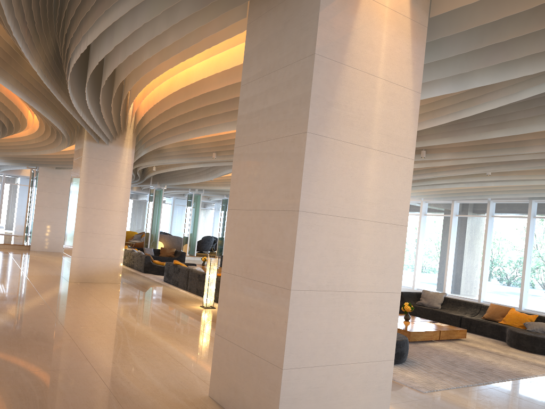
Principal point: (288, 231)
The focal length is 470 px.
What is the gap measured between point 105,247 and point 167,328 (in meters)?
5.42

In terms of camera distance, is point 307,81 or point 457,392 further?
point 457,392

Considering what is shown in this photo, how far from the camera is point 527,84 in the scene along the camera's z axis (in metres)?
5.27

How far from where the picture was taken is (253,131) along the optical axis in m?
4.45

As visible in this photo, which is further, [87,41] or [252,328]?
[87,41]

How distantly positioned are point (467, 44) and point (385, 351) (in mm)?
3106

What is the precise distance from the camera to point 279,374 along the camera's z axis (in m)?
3.73

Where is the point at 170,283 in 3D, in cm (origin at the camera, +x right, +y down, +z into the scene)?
(-328, 142, 1308)

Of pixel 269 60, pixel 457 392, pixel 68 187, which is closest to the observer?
pixel 269 60

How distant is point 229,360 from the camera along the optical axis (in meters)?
4.44

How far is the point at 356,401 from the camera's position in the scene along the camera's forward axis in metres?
4.15

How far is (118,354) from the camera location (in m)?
5.83

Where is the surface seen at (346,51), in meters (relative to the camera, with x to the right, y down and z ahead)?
(0.47, -1.49, 3.90)

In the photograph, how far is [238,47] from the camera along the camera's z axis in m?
6.46

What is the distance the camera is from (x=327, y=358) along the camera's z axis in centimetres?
395

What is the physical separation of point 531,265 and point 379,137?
1207cm

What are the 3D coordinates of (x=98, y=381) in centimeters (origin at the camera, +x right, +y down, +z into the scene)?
(-194, 153, 481)

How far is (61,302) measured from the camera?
891 cm

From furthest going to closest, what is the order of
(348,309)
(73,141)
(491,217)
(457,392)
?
(491,217)
(73,141)
(457,392)
(348,309)

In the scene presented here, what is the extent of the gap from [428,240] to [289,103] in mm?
14490

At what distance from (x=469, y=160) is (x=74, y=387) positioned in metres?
8.10

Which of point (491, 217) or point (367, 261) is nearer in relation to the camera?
point (367, 261)

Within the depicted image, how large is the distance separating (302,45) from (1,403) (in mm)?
3944
